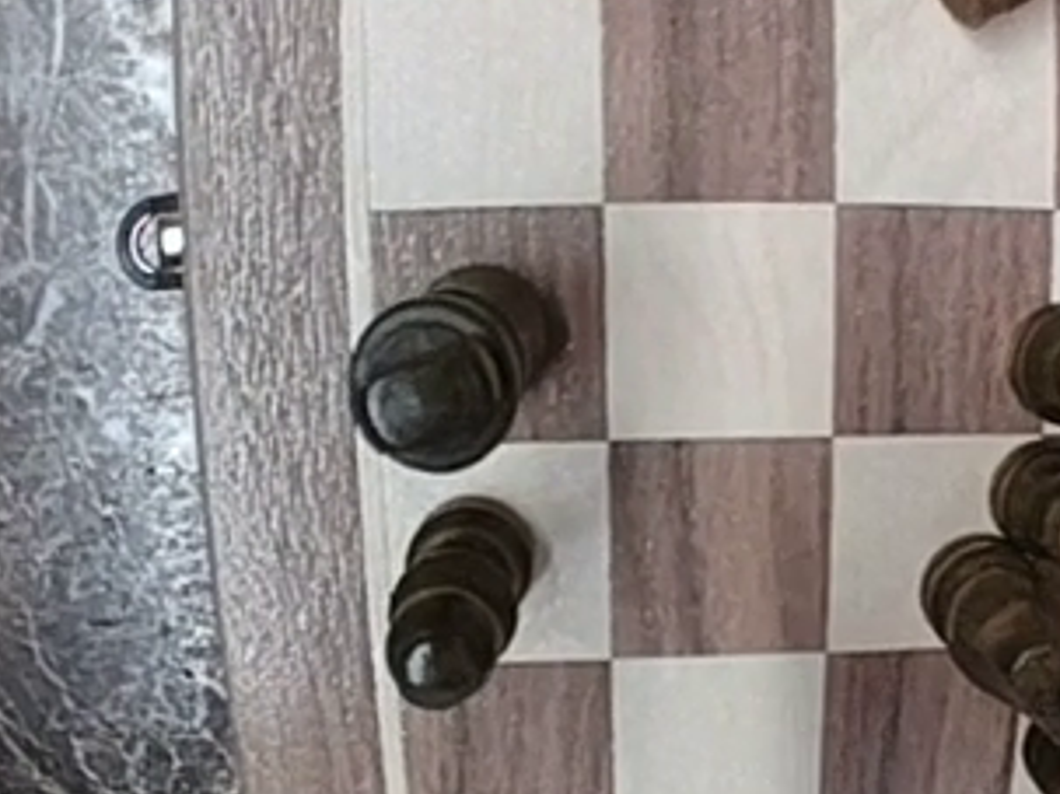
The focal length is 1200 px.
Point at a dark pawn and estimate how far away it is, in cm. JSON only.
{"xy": [453, 358], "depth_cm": 10.2}
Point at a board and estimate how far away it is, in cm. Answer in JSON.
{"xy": [669, 85], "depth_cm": 14.4}
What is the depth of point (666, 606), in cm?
16.2
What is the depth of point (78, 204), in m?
0.17
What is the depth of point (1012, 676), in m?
0.13
